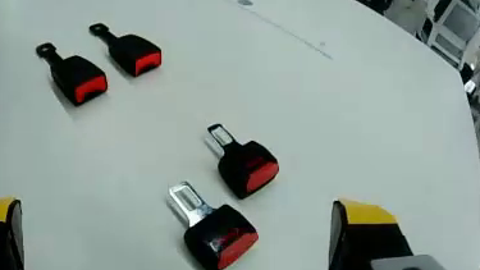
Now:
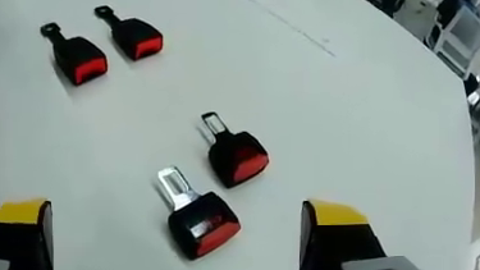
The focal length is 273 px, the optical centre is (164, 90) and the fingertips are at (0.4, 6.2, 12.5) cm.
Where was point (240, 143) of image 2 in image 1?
[249, 153]
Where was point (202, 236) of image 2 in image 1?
[221, 249]
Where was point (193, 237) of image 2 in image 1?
[212, 252]
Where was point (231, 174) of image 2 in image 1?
[243, 185]
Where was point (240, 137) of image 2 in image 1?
[248, 147]
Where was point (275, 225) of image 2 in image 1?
[293, 232]
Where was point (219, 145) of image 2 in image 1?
[228, 156]
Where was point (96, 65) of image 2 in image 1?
[96, 84]
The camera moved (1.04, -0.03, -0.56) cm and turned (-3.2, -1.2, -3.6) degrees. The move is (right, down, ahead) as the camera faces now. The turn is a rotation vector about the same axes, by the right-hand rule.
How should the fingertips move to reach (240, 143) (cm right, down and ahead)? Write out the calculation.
Same point in image 1: (249, 153)
Lens distortion: too large to triangulate
Estimated depth ≈ 26.9 cm
Right of the camera ≈ 7.7 cm
Down from the camera ≈ 5.5 cm
From the fingertips = (right, down, depth) - fingertips = (7.7, 5.5, 26.9) - (0.4, 6.2, 12.5) = (7.3, -0.7, 14.4) cm
Is that point where the fingertips would close? no
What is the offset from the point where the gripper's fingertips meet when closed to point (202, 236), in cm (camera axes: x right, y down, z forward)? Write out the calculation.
Same point in image 1: (221, 249)
Lens distortion: too large to triangulate
Estimated depth ≈ 19.8 cm
Right of the camera ≈ 3.1 cm
Down from the camera ≈ 11.9 cm
From the fingertips = (right, down, depth) - fingertips = (3.1, 11.9, 19.8) - (0.4, 6.2, 12.5) = (2.7, 5.7, 7.3) cm
Is that point where the fingertips would close? no
